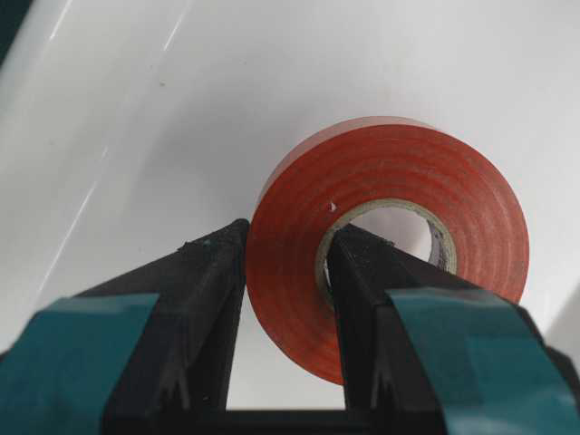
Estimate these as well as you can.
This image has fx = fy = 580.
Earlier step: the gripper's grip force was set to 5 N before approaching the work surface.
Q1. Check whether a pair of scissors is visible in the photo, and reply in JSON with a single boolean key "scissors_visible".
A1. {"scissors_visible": false}

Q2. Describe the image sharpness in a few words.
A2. Slightly soft and grainy

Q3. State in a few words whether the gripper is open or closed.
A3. Open, fingers apart

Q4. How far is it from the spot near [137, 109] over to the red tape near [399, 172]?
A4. 96 millimetres

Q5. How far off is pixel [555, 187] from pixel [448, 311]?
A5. 134 millimetres

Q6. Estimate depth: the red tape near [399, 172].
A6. 133 millimetres

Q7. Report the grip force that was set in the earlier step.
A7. The grip force was set to 5 N.

